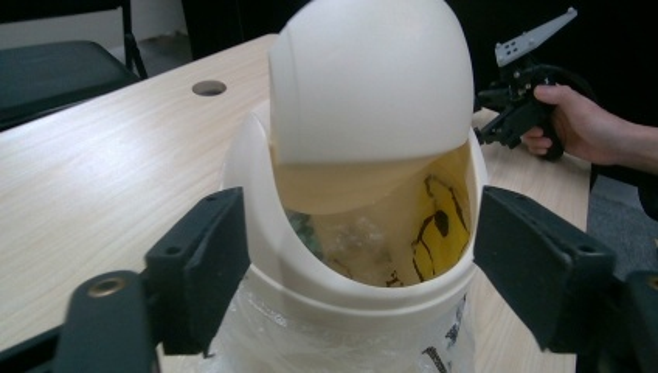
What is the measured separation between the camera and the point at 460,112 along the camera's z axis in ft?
0.461

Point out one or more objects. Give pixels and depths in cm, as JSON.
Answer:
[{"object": "cream swing-lid bin", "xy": [365, 156], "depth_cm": 12.9}]

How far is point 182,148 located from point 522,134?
0.407m

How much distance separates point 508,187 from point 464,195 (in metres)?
0.271

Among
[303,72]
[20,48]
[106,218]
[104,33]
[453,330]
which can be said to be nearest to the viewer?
[303,72]

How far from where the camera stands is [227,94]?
49.9 centimetres

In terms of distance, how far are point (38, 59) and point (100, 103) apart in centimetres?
80.5

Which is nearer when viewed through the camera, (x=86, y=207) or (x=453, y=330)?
(x=453, y=330)

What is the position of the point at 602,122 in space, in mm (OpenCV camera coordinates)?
(311, -74, 380)

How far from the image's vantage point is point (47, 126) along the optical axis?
15.87 inches

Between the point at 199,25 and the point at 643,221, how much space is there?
211.4 cm

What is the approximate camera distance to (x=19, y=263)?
272 mm

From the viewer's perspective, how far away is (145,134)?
0.410 m

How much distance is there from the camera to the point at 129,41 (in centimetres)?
99.7

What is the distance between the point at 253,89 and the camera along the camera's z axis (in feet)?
1.696

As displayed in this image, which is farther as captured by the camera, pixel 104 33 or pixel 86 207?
pixel 104 33

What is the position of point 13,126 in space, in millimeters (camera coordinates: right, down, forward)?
(-775, -147, 820)

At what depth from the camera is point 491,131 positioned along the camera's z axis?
40.7cm
